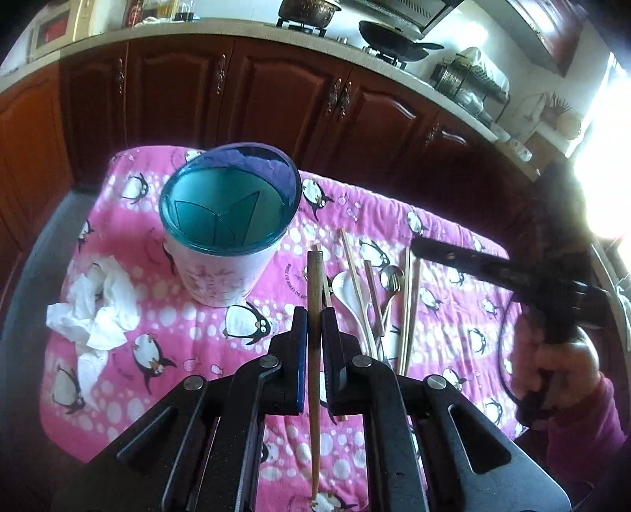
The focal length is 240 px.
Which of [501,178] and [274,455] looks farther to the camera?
[501,178]

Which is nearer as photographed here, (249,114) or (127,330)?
(127,330)

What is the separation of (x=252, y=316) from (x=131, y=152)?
340mm

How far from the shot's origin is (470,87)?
0.889 meters

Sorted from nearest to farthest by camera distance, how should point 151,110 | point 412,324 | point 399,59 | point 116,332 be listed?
point 116,332 < point 412,324 < point 151,110 < point 399,59

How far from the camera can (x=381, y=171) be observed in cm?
98.0

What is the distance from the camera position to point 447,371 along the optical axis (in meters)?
0.281

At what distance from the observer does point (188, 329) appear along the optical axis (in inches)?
8.69

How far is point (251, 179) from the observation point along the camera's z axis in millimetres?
232

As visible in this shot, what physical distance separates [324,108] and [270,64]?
0.254 m

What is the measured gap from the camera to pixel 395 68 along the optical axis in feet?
1.990

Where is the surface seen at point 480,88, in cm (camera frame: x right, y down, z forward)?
(96.6, -97.4, 87.9)

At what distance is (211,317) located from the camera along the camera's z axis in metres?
0.239

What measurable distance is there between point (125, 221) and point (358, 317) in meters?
0.334

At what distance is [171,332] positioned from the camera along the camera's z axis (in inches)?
8.27

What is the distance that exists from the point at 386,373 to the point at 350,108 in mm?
894

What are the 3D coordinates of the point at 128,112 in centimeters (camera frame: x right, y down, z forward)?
(-69.3, -54.9, 59.1)
